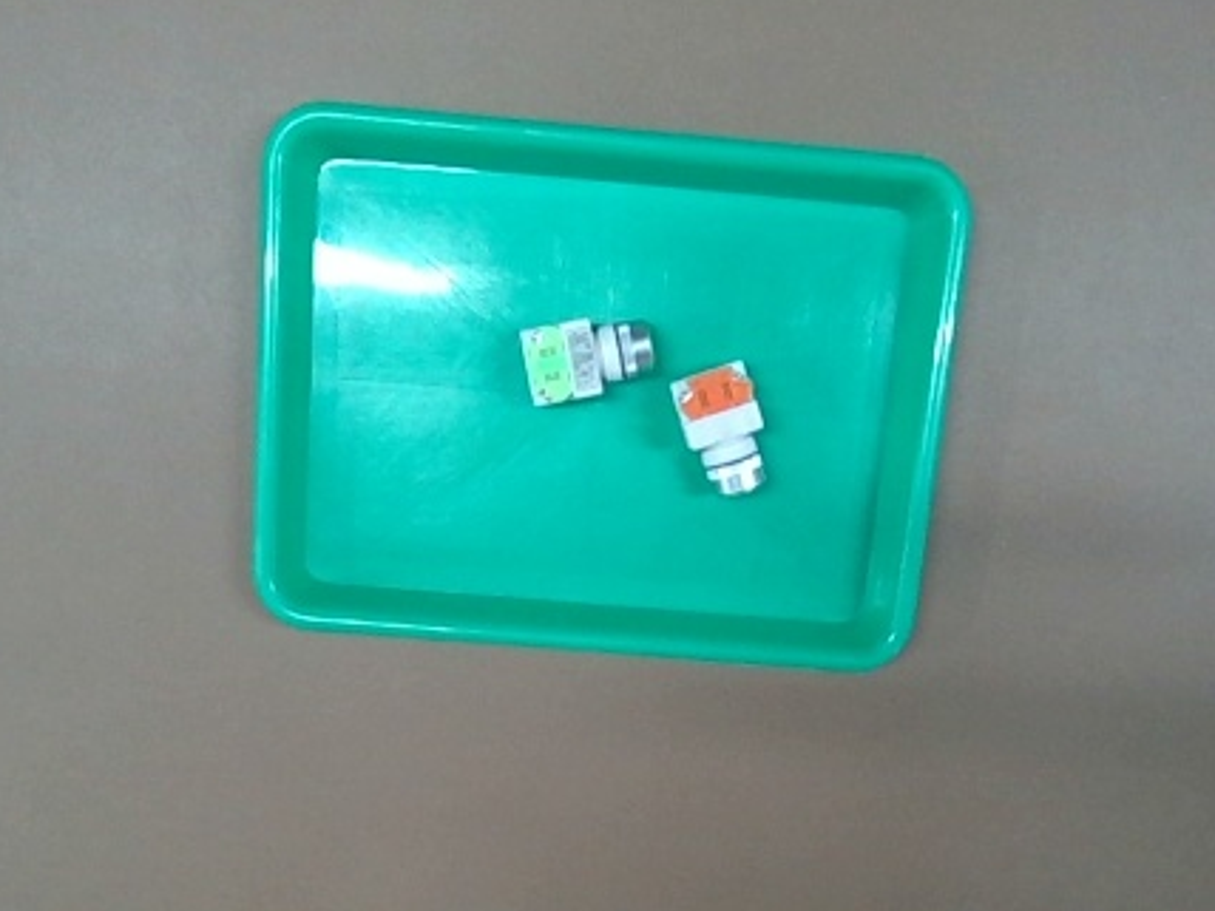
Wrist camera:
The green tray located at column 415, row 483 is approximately 0.337 metres in width.
